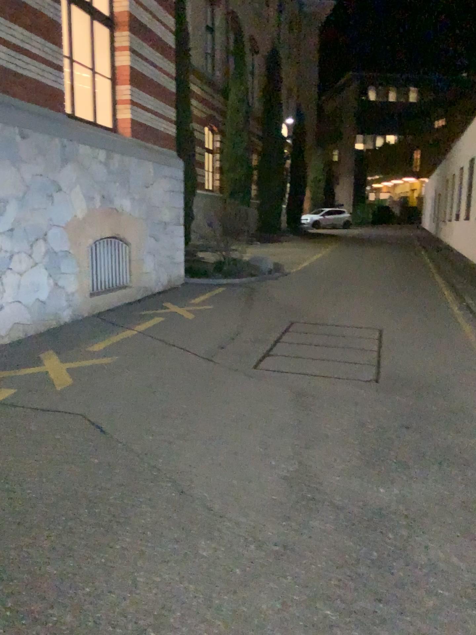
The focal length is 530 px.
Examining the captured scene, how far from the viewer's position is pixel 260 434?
3.60 m

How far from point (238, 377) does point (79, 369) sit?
4.84ft

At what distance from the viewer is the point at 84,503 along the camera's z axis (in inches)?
107

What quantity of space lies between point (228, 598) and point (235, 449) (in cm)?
130

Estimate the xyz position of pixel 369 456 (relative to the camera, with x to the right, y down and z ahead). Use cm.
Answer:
(83, 92, 331)

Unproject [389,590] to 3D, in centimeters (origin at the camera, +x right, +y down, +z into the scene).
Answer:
(62, 115, 216)

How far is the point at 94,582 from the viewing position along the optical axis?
216 cm

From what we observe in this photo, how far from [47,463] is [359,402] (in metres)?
2.38

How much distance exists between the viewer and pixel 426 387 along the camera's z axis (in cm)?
452

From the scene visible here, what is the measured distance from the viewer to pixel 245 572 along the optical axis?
88.3 inches

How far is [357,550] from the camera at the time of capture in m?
2.40

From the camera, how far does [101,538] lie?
244cm

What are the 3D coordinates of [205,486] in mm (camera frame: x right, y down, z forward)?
(-174, 977, 2924)

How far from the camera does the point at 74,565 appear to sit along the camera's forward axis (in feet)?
7.40

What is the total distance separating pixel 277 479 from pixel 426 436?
1218 mm

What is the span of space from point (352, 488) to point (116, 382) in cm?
236

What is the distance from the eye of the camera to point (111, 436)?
3494mm
